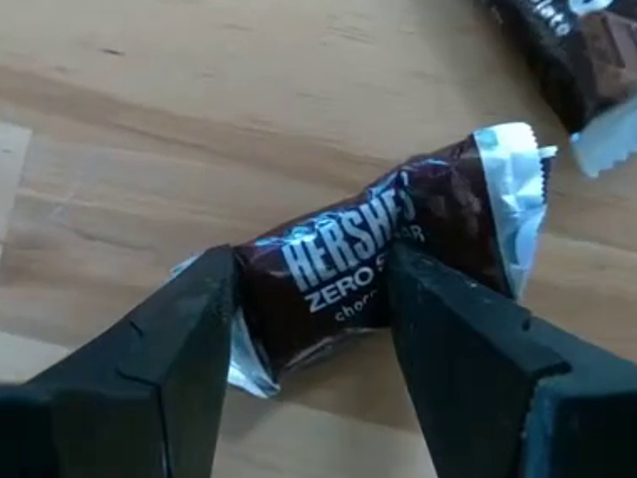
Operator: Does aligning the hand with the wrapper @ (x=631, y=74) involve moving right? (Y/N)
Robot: Y.
